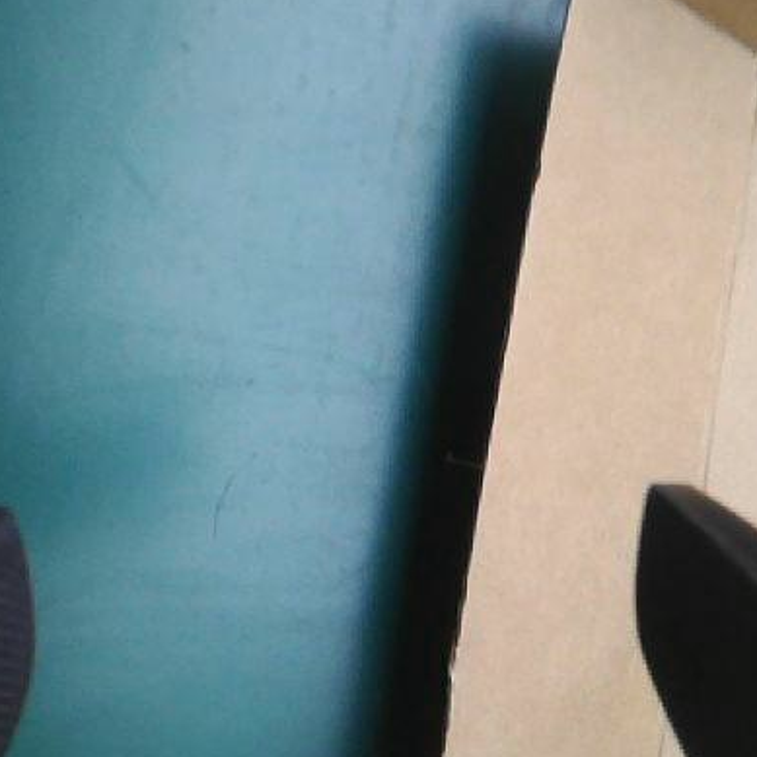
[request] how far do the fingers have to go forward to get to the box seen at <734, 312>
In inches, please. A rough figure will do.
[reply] 8 inches
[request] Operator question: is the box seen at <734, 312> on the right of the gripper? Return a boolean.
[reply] true
